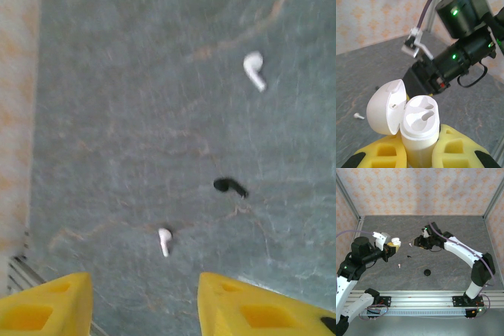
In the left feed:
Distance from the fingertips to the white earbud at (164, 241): 9.6 inches.
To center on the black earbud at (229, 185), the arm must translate right.
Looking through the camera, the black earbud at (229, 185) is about 11.1 inches away.
